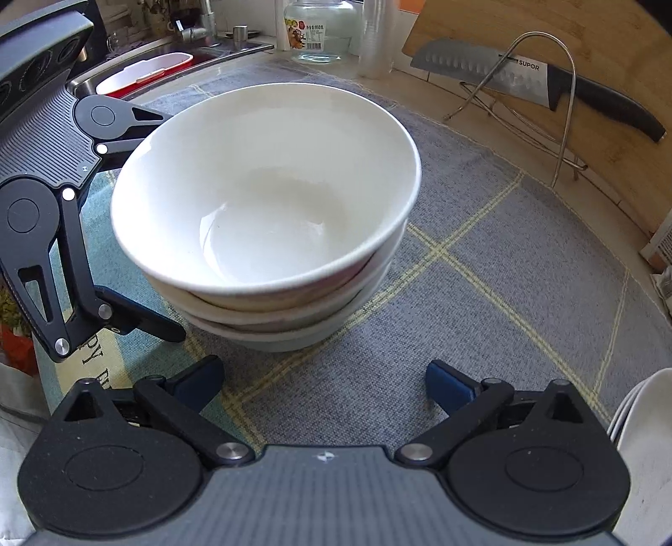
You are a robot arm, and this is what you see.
Q: Which sits further from the lens, the spot at pixel [90, 346] or the spot at pixel [311, 331]?
A: spot at pixel [90, 346]
Q: the depth at the spot at pixel [410, 28] (millimeters)? Number only.
A: 333
Q: quick q: the spot at pixel [473, 287] under 110 mm from the cam?
A: no
Q: Please tell me the depth of the spot at pixel [479, 438] as seen from the camera. [millimeters] Number only.
A: 54
Q: how far is it the spot at pixel [239, 407] to the spot at pixel [479, 438]
[millimeters] Number only.
A: 114
Q: What's the depth of the spot at pixel [267, 178] in this frame (millimeters)? Number only.
A: 142
Q: Camera distance of the spot at pixel [239, 407] (millimeters)? Number only.
A: 138
